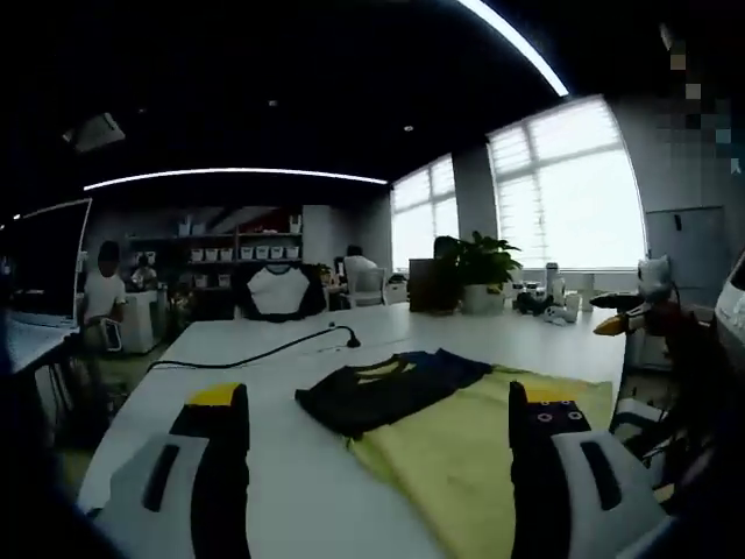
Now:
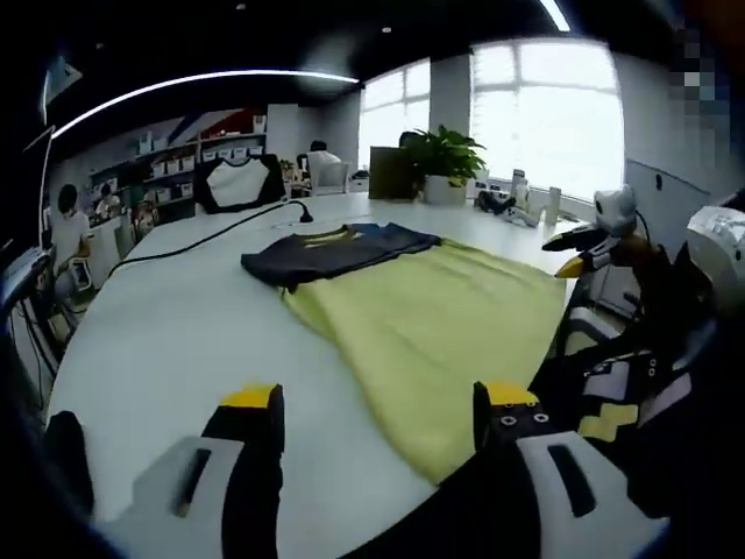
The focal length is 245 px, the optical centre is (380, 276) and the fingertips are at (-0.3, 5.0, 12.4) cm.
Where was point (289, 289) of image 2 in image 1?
[354, 438]
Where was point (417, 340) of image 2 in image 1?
[481, 485]
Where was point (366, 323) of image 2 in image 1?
[433, 474]
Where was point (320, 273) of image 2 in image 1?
[382, 419]
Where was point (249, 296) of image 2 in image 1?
[310, 442]
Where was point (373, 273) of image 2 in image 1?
[431, 413]
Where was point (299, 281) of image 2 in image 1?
[363, 429]
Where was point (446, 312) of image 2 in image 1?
[504, 452]
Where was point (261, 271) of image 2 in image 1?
[320, 414]
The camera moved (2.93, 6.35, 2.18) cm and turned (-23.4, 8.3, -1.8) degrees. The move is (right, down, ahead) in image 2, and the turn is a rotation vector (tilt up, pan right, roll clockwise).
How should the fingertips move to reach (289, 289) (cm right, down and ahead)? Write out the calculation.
Same point in image 1: (354, 438)
Lens distortion: large, but it mostly cancels out here
Without the rotation = (354, 438) rotated by (23.4, -8.3, 1.8) degrees = (321, 320)
Shift in x = 321 − 289 = 32 px
Pixels from centre = 321 − 380 = -59 px
Depth = (focal length × move right − pixels from centre × move ahead) ÷ shift = (245 × 2.93 − (-59) × 2.18) ÷ 32 = (717.85 − (-128.62)) ÷ 32 = 846.47 ÷ 32 = 26.5 cm
Right of the camera ≈ -10.4 cm
Down from the camera ≈ 1.4 cm
From the fingertips = (right, down, depth) − fingertips = (-10.4, 1.4, 26.5) − (-0.3, 5.0, 12.4) = (-10.1, -3.6, 14.1) cm
Is that point where the fingertips would close? no
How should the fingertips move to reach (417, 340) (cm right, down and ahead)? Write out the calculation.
Same point in image 1: (481, 485)
Lens distortion: too large to triangulate
Estimated depth ≈ 20.0 cm
Right of the camera ≈ 3.1 cm
Down from the camera ≈ 5.4 cm
From the fingertips = (right, down, depth) − fingertips = (3.1, 5.4, 20.0) − (-0.3, 5.0, 12.4) = (3.4, 0.4, 7.6) cm
Is that point where the fingertips would close? no
